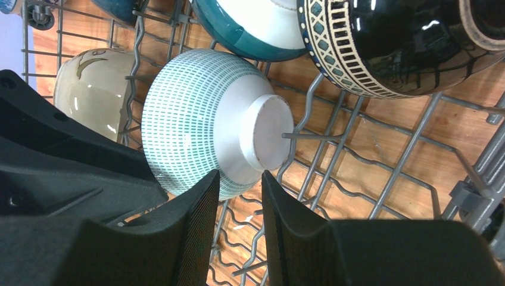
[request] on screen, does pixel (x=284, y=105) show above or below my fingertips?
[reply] Above.
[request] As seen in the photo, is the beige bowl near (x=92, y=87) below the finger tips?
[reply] No.
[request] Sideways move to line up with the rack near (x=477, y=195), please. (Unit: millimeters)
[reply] 94 to the right
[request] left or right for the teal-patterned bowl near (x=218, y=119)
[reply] left
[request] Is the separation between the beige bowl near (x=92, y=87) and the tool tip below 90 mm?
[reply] No.
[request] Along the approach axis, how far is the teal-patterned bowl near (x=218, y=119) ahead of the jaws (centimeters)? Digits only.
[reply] 2.2
